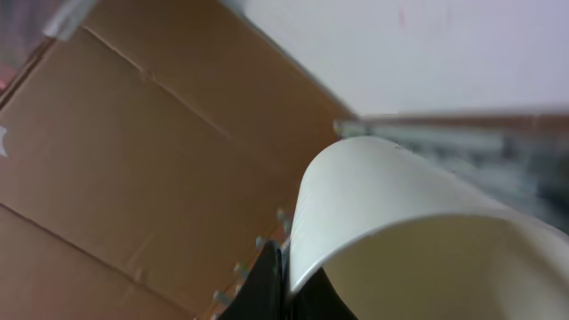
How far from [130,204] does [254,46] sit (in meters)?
0.44

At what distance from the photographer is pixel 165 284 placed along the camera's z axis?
65.5cm

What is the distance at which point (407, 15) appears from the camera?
29.3cm

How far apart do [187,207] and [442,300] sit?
59.8 centimetres

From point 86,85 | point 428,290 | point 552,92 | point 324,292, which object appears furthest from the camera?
point 86,85

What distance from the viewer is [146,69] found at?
23.52 inches

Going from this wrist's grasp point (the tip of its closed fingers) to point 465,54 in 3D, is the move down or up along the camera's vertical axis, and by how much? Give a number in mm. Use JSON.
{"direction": "up", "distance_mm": 139}

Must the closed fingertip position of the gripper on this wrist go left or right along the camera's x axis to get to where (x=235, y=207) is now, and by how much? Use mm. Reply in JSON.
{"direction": "left", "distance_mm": 107}

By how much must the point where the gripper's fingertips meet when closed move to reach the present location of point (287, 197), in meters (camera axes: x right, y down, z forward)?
(0.014, 0.057, 0.585)

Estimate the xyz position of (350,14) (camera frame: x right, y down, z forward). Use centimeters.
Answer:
(8.5, -17.7, 35.3)

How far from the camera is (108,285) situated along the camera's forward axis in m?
0.64

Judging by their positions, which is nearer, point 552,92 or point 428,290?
point 428,290

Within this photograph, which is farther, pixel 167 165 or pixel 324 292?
pixel 167 165

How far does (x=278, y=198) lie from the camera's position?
2.219 feet

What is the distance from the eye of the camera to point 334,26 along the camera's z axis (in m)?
0.40

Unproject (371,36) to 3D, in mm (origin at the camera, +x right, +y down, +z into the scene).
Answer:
(113, -156, 365)

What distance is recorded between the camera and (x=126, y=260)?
0.64 metres

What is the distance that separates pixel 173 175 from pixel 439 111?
523mm

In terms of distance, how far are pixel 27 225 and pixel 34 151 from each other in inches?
6.12

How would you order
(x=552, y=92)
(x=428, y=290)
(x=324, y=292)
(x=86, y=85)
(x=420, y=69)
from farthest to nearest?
(x=86, y=85), (x=420, y=69), (x=552, y=92), (x=428, y=290), (x=324, y=292)

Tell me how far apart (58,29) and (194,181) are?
15.68 inches

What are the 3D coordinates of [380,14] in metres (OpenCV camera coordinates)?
(0.109, -0.160, 0.319)

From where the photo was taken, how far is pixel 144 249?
2.095ft

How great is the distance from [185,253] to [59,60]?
476mm

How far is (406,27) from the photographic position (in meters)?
0.31

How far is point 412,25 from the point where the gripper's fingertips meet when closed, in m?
0.30
